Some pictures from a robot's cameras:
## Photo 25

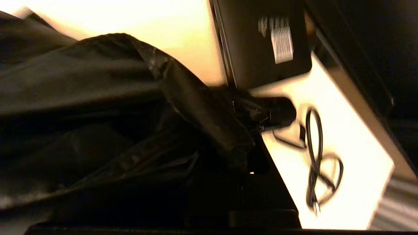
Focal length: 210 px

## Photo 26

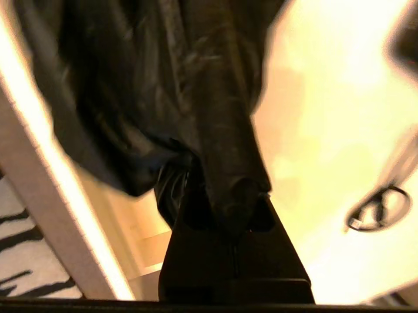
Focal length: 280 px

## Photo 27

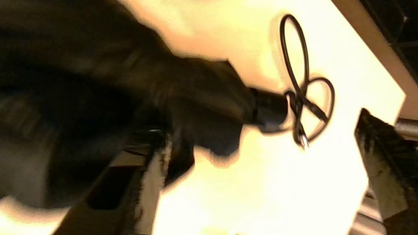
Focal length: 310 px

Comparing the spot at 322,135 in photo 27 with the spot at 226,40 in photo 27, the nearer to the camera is the spot at 226,40 in photo 27.
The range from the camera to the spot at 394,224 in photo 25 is 52.6 centimetres.
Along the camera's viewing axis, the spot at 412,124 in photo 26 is 32.9 centimetres out.
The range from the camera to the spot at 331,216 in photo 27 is 39.2 centimetres.
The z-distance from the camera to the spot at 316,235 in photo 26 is 35.7 centimetres.
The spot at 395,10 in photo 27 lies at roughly 46.7 centimetres from the camera.
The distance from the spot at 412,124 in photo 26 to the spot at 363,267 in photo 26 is 21.2 centimetres.
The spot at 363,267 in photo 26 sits 41.1 centimetres from the camera.
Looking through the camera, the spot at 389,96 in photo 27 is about 43.5 centimetres away.
